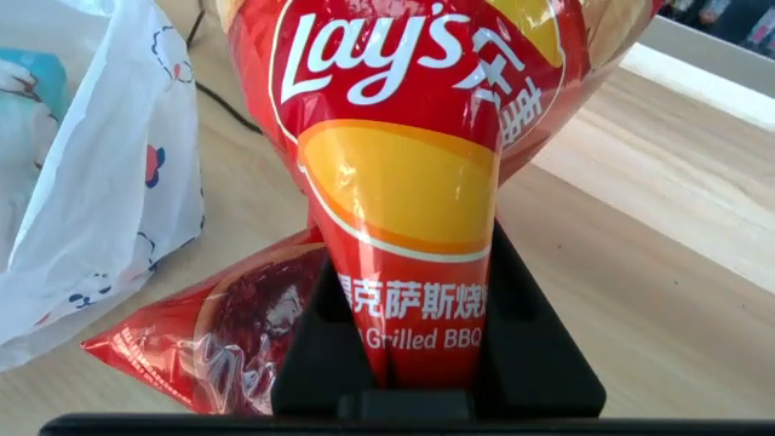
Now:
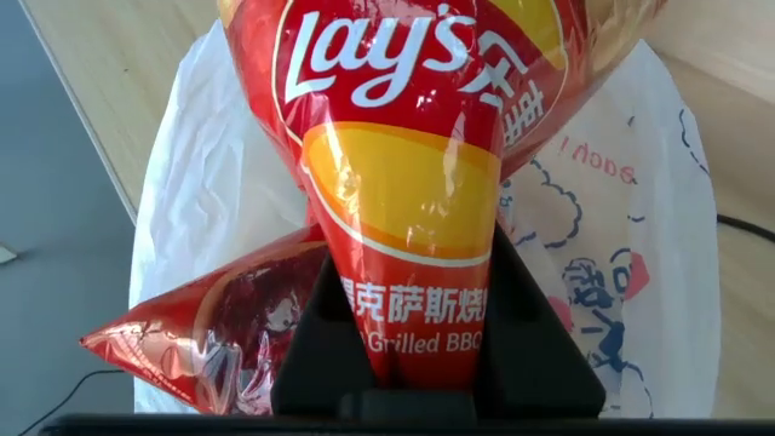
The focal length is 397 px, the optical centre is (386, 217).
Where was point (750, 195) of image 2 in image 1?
hidden
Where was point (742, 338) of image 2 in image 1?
[284, 207]
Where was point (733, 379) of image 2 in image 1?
[265, 229]
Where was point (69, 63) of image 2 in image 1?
out of view
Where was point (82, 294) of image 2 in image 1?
out of view
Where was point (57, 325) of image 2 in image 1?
out of view
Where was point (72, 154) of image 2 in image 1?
out of view
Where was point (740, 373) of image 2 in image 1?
[272, 226]
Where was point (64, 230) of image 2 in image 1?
out of view
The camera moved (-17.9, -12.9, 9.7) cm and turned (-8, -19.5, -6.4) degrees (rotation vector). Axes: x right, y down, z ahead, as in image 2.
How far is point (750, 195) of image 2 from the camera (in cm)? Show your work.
Same point in image 1: hidden, so can't triangulate
Estimated depth ≈ 29.8 cm
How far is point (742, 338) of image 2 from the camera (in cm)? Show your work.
Same point in image 1: (284, 207)
Lens distortion: small
Corrected for the turn = (284, 207) rotated by (8, 19.5, 6.4) degrees = (426, 148)
Parallax in x = 426 - 742 = -316 px
Pixels from centre = 426 - 386 = 40 px
Depth = (focal length * move right - pixels from centre * move ahead) / parallax = (397 * (-17.9) - 40 * 9.7) / (-316) = (-7106.3 - 388) / (-316) = -7494.3 / (-316) = 23.7 cm
